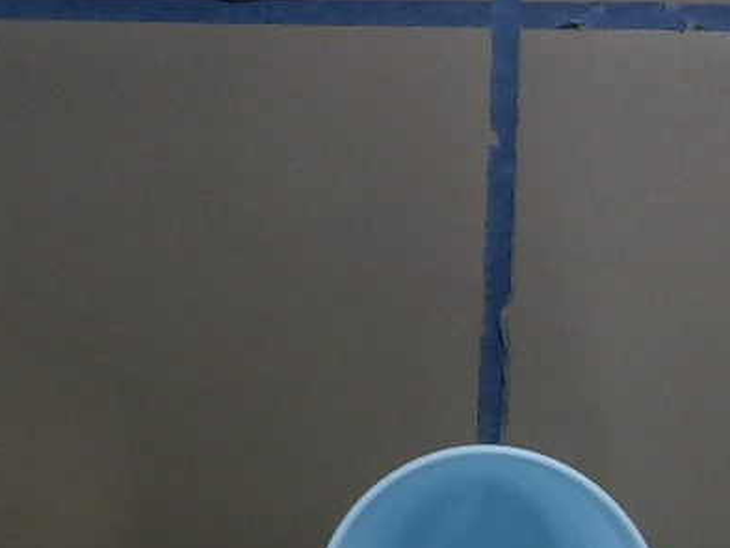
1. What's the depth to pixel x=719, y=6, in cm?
28.2 centimeters.
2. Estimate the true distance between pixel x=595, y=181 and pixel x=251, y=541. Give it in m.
0.159 meters.
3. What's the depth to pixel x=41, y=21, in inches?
12.1 inches.
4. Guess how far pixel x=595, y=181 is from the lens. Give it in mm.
278 millimeters.
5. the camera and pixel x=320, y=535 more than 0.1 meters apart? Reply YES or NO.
YES.
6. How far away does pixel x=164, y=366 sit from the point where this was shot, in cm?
28.5 centimeters.
